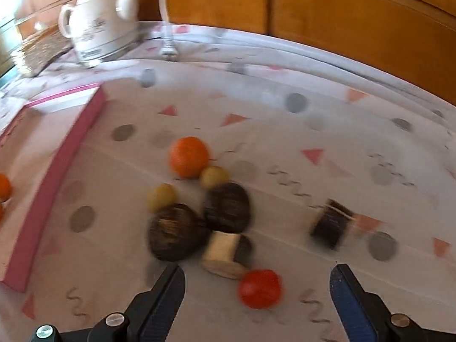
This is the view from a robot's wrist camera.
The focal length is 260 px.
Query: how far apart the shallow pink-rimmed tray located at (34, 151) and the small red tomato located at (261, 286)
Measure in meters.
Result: About 0.351 meters apart.
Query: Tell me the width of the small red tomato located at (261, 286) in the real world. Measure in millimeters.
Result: About 30 millimeters.
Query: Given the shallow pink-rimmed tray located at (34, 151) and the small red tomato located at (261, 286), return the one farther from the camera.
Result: Looks like the shallow pink-rimmed tray.
